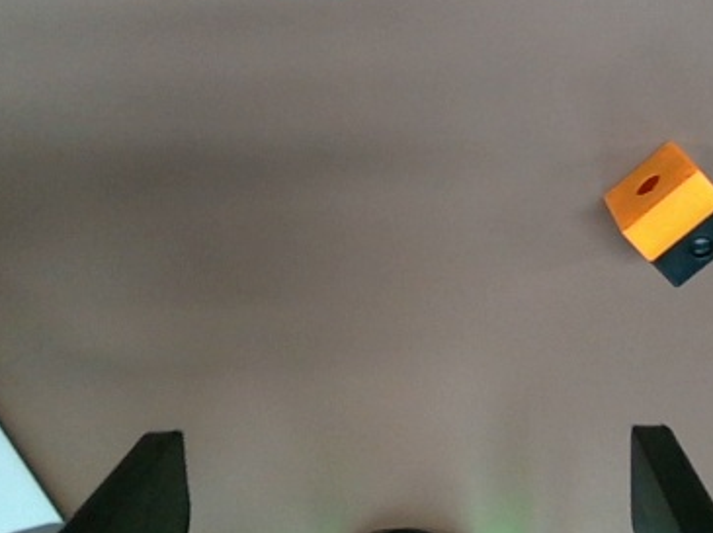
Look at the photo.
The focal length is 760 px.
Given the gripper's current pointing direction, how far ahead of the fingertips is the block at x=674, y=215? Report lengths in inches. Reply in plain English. The approach depth from the fingertips to the block at x=674, y=215 is about 15.1 in.
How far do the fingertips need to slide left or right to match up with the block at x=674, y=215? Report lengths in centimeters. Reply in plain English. The lateral move that lines the hand up with the block at x=674, y=215 is 17.0 cm to the right.
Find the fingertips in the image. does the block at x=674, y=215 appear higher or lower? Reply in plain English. In the image, the block at x=674, y=215 appears higher than the fingertips.
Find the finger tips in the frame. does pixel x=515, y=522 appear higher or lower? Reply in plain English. In the frame, pixel x=515, y=522 appears lower than the finger tips.
